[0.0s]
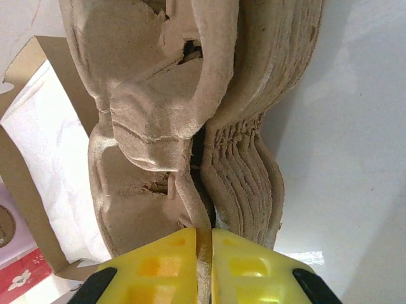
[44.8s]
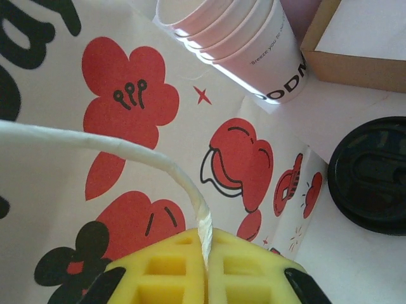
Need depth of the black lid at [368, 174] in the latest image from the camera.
Close to 0.190 m.
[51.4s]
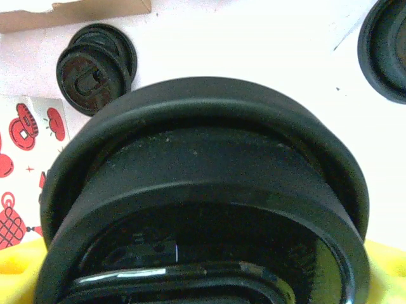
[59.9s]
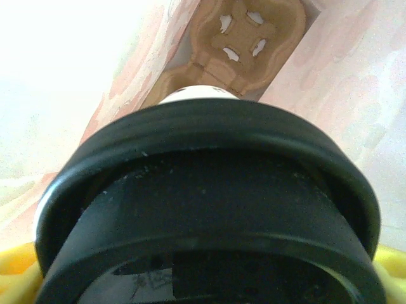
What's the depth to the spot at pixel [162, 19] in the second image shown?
Around 0.200 m.
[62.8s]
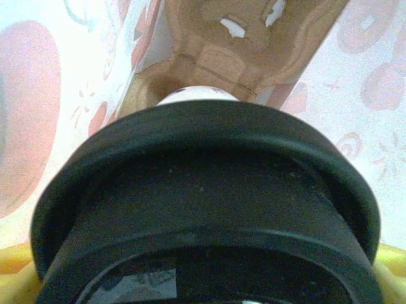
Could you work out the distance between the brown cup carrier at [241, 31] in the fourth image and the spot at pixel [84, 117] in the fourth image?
Around 0.228 m, point to point.
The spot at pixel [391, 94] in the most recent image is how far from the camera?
Approximately 0.225 m.
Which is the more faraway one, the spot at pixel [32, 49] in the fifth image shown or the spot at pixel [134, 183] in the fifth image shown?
The spot at pixel [32, 49] in the fifth image shown lies farther out.
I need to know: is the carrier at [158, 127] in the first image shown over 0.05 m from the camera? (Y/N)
Y.
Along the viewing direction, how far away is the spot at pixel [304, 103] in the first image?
The spot at pixel [304, 103] in the first image sits about 0.149 m away.
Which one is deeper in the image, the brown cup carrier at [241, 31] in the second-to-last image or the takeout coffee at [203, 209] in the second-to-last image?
The brown cup carrier, it's more distant.
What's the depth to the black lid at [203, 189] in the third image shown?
It's 0.049 m away.
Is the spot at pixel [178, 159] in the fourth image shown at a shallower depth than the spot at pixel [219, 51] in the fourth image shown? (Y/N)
Y.
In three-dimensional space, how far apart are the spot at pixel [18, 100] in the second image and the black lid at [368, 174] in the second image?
Around 0.218 m, point to point.
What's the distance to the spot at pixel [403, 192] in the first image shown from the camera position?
0.136 m, roughly.
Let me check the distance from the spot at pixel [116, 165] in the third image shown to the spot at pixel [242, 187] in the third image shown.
About 0.031 m apart.
